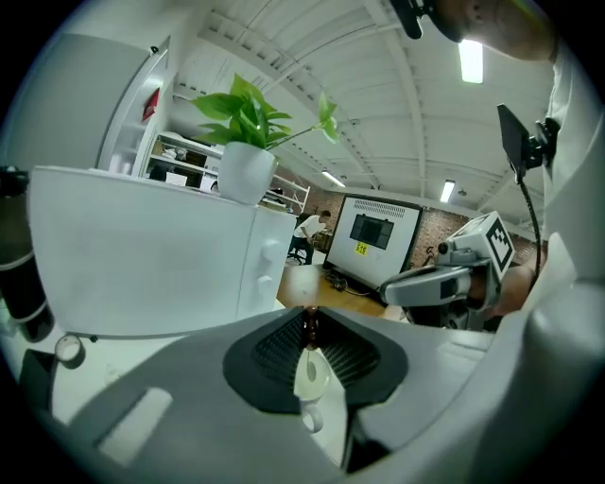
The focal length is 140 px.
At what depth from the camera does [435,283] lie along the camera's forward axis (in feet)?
0.392

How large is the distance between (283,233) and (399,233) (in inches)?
22.00

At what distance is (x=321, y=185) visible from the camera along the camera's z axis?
454.3 cm

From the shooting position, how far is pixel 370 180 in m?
3.847

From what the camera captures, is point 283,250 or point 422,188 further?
point 422,188

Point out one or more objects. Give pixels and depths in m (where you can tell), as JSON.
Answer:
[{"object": "white container", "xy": [310, 373]}, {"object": "thin brown spoon handle", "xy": [309, 326], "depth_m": 0.107}]

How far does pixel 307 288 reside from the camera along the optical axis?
1.960ft

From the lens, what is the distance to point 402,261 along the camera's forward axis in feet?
1.842

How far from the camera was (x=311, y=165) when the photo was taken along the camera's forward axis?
156.60 inches

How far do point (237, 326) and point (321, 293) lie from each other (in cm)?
56.1

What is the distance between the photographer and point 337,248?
799mm

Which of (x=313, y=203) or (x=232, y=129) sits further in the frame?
(x=313, y=203)

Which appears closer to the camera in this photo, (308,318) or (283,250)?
(308,318)

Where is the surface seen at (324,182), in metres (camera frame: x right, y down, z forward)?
(0.664, -1.945, 4.544)

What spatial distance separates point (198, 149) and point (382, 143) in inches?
144.73

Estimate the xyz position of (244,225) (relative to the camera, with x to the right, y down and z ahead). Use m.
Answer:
(-0.098, -0.025, 0.221)

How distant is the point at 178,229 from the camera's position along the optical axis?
15.4 centimetres

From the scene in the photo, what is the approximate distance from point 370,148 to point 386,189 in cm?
222.5
